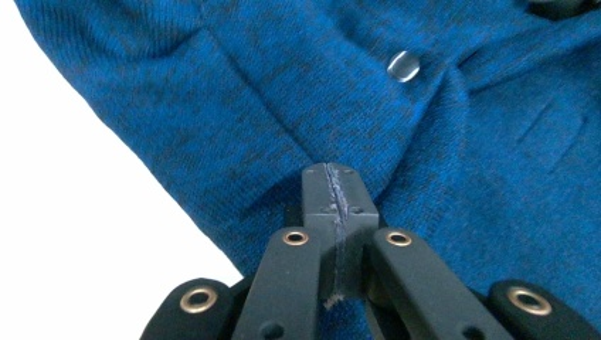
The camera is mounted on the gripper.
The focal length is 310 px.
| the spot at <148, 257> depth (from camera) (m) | 0.11 |
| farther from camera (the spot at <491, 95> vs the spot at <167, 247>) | spot at <491, 95> |
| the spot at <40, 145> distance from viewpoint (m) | 0.12 |
